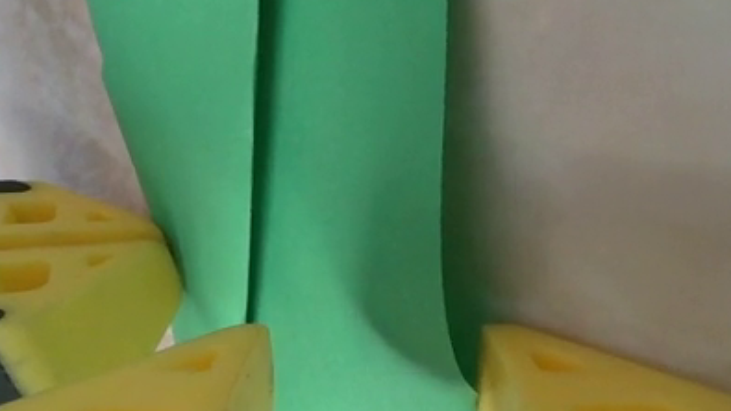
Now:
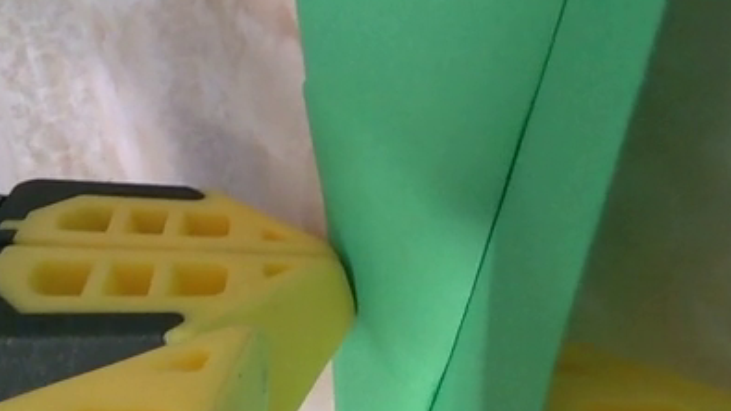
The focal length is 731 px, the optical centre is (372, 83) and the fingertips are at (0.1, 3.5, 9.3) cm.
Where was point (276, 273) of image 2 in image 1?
[100, 261]
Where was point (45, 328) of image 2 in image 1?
out of view
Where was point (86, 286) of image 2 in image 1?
out of view
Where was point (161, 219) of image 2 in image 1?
out of view
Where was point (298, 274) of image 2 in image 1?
[123, 260]
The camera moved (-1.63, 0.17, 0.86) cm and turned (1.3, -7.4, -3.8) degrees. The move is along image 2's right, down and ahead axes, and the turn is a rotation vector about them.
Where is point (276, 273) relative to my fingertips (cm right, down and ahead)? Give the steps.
Same point in image 1: (100, 261)
Lens distortion: small
Without the rotation = (100, 261) rotated by (-1.3, 7.4, 3.8) degrees = (191, 257)
Shift in x = 191 - 276 = -85 px
Pixels from centre = 191 - 372 = -181 px
Depth = (focal length × move right - pixels from centre × move ahead) / shift = (731 × (-1.63) - (-181) × 0.86) / (-85) = (-1191.53 - (-155.66)) / (-85) = -1035.87 / (-85) = 12.2 cm
Right of the camera = (x - centre x) × depth / focal length = (276 - 372) × 12.2 / 731 = -1.6 cm
Down from the camera = (y - centre y) × depth / focal length = (273 - 83) × 12.2 / 731 = 3.2 cm
From the fingertips = (right, down, depth) - fingertips = (-1.6, 3.2, 12.2) - (0.1, 3.5, 9.3) = (-1.7, -0.3, 2.9) cm
Between the fingers? no
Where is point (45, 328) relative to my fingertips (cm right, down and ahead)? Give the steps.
Same point in image 1: out of view, so can't triangulate
Depth by eye ≈ 10.7 cm
Right of the camera = (x - centre x) × depth / focal length = (45 - 372) × 10.7 / 731 = -4.8 cm
Down from the camera = (y - centre y) × depth / focal length = (328 - 83) × 10.7 / 731 = 3.6 cm
From the fingertips = (right, down, depth) - fingertips = (-4.8, 3.6, 10.7) - (0.1, 3.5, 9.3) = (-4.9, 0.1, 1.4) cm
Between the fingers? maybe
